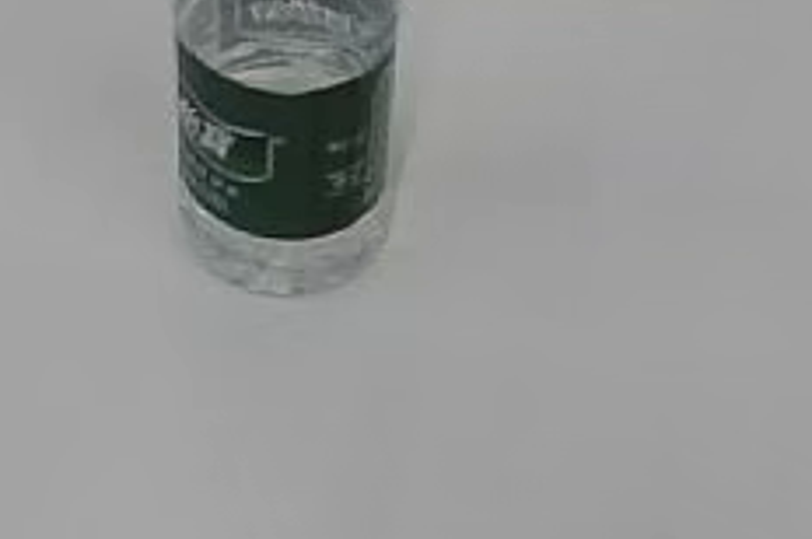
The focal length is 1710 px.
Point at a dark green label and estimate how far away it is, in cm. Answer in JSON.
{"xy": [288, 166], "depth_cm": 44.0}
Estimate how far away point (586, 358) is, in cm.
47.1
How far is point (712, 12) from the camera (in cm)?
58.0
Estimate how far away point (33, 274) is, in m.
0.478
